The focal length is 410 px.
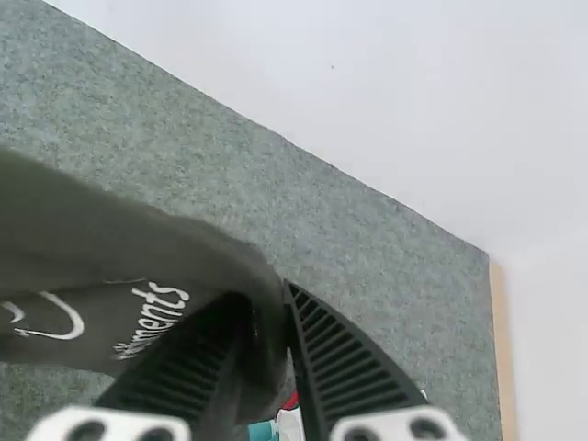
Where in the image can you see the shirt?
(110, 265)

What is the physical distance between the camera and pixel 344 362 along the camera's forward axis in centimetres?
9.5

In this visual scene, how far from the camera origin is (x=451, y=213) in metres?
0.613

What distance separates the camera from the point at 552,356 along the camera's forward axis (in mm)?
543

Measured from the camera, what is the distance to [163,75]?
1.656ft

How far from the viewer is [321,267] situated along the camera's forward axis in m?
0.491

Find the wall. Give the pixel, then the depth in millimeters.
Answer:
(367, 83), 477 millimeters

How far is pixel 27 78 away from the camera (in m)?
0.417

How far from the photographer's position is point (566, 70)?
41.8 centimetres

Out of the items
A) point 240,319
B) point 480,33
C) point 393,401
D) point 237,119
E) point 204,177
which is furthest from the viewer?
point 237,119

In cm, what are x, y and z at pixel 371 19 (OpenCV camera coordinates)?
(6.9, -20.3, 42.0)

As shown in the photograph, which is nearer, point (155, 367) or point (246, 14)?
point (155, 367)

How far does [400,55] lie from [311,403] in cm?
43.0

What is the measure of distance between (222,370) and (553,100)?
0.484 m

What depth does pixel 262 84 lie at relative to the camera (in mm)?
503

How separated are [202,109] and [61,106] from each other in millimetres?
152

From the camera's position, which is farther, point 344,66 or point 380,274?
point 380,274

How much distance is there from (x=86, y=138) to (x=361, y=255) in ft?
1.110

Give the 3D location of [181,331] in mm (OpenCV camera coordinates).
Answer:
(-30, 27, 103)
